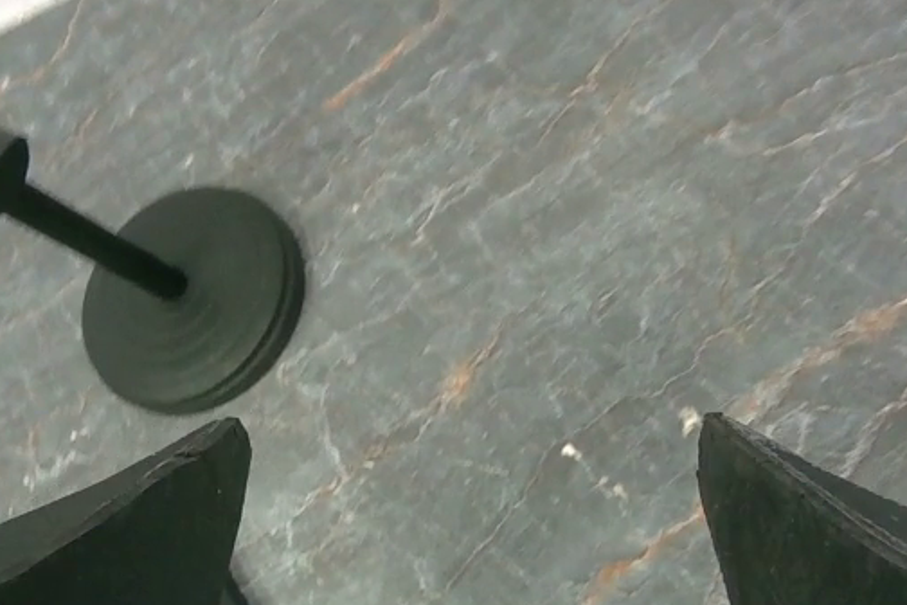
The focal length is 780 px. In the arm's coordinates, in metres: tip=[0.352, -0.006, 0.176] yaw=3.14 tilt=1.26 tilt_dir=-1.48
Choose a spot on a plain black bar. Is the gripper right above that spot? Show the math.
Plain black bar: pixel (38, 207)
Spot straight below the gripper: (591, 536)
Offset right in the image ≈ -0.179 m
Offset up in the image ≈ 0.111 m
Image right, in the arm's axes = (cos(yaw), sin(yaw)) = (cos(3.14), sin(3.14)) = (-1.000, 0.002)
Image up, in the arm's axes = (-sin(yaw), cos(yaw)) = (-0.002, -1.000)
Move = offset right · image right + offset up · image up = -0.179 · (-1.000, 0.002) + 0.111 · (-0.002, -1.000) = (0.179, -0.111) m
Target = tip + move = (0.352, -0.006) + (0.179, -0.111) = (0.531, -0.117) m
Distance to move = √(0.179² + (-0.111)²) = 0.211 m
Lined up (within 0.02 m)? 0.211 ≥ 0.02, so no
